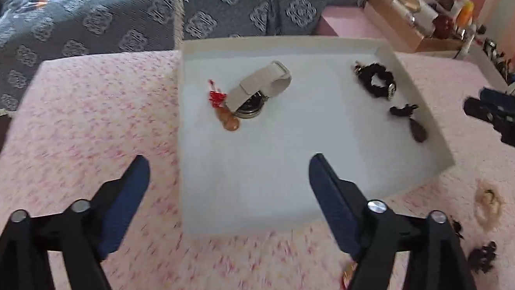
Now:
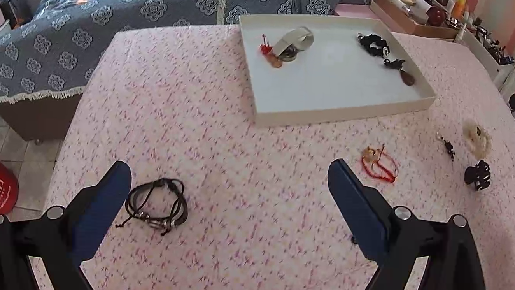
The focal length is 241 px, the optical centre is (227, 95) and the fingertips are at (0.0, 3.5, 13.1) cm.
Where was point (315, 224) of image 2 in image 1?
out of view
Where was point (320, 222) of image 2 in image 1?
out of view
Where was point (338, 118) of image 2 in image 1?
[317, 220]
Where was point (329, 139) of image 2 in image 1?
[300, 252]
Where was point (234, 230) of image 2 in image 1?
out of view
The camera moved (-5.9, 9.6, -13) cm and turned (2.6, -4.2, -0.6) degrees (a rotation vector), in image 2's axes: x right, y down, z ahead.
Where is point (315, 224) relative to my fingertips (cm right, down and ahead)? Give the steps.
Same point in image 1: out of view, so can't triangulate
Depth: about 22.6 cm
Right of the camera: about 9.8 cm
Down from the camera: about 14.1 cm
Offset = (right, down, depth) - fingertips = (9.8, 14.1, 22.6) - (0.0, 3.5, 13.1) = (9.8, 10.6, 9.5) cm
Is that point where the fingertips would close? no
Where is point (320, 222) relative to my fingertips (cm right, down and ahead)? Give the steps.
Same point in image 1: out of view, so can't triangulate
Depth: about 22.7 cm
Right of the camera: about 10.3 cm
Down from the camera: about 14.1 cm
Offset = (right, down, depth) - fingertips = (10.3, 14.1, 22.7) - (0.0, 3.5, 13.1) = (10.3, 10.6, 9.6) cm
Is that point where the fingertips would close? no
